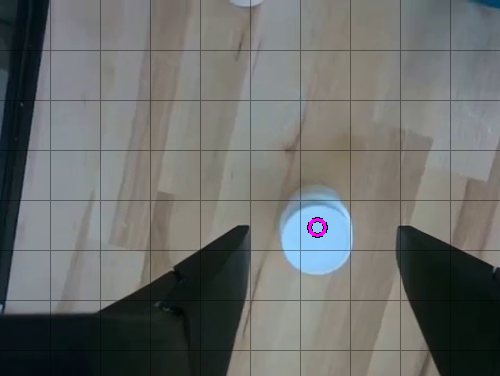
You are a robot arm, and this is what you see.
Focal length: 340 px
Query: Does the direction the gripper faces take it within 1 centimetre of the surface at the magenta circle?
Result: no
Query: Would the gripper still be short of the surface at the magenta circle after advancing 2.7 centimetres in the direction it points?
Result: yes
